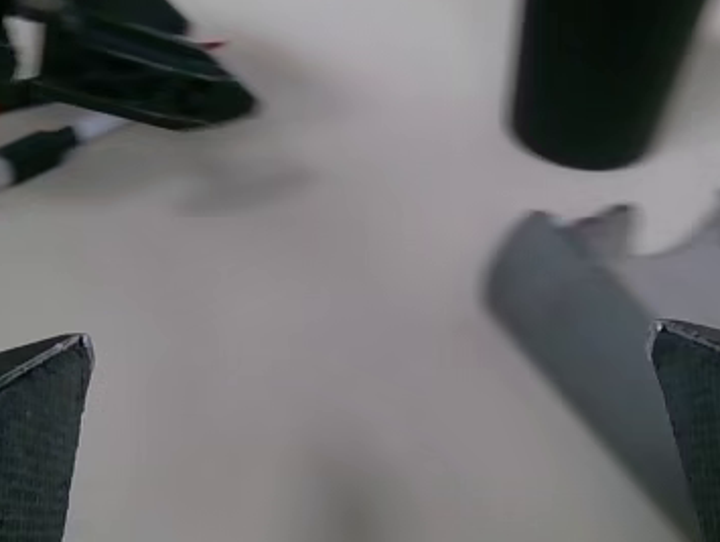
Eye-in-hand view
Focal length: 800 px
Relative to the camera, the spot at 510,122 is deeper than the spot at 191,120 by 6 cm.
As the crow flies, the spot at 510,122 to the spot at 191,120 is 13 cm.
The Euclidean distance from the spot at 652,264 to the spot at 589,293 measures 6 cm.
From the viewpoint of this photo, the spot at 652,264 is 27 cm away.
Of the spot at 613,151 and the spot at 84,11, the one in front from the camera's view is the spot at 84,11.
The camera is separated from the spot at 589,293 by 21 cm.
